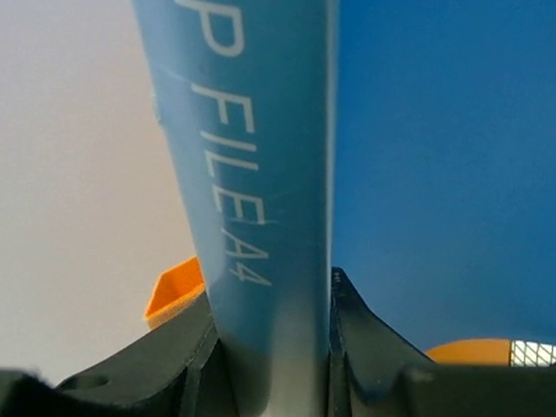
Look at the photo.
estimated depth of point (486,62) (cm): 17
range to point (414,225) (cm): 21
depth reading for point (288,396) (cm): 11
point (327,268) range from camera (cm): 9
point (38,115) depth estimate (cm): 33
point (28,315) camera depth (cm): 38
